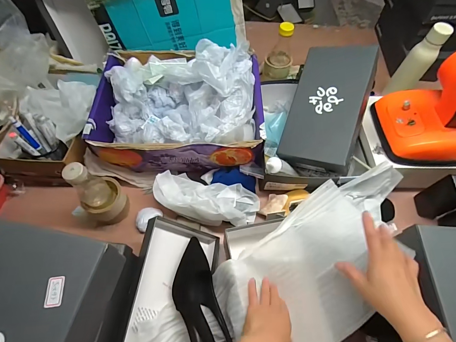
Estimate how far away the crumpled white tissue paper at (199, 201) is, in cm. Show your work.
Edge pixels: (152, 189), (259, 210)
Actual size ≈ 25.1 cm
Apparent size = sqrt((259 - 152)^2 + (210 - 189)^2) = 109 px
Focal length ≈ 260 px
Distance = focal length * actual size / apparent size = 260 * 25.1 / 109 = 59.9 cm
